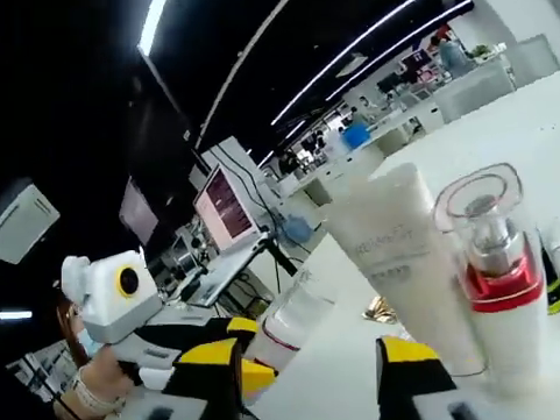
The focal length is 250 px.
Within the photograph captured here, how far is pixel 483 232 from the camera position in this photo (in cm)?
6.3

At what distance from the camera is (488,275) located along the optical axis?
6.7 centimetres

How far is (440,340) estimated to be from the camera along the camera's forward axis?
101 mm

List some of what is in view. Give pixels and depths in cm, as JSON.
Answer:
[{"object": "white tube", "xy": [405, 262], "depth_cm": 9.8}, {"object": "held bottle", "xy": [289, 327], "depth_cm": 13.2}, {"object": "pump bottle", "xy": [498, 284], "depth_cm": 6.2}]

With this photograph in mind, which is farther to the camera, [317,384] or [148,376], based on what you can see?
[317,384]

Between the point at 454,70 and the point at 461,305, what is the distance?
13.513 feet

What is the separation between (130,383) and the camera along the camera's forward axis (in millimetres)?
133

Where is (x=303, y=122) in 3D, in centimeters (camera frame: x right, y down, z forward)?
(52.2, -213.0, 568.4)

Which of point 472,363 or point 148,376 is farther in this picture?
point 148,376

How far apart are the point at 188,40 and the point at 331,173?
2.425 metres

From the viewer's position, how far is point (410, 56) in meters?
3.551

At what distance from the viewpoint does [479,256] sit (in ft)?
0.224

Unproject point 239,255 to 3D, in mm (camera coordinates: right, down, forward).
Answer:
(-119, 129, 694)

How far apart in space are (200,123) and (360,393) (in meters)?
4.358

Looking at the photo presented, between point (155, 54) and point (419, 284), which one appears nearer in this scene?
point (419, 284)

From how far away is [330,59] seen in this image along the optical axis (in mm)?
4178

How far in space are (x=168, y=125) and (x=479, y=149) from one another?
2.492ft

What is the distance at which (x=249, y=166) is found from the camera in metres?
4.975
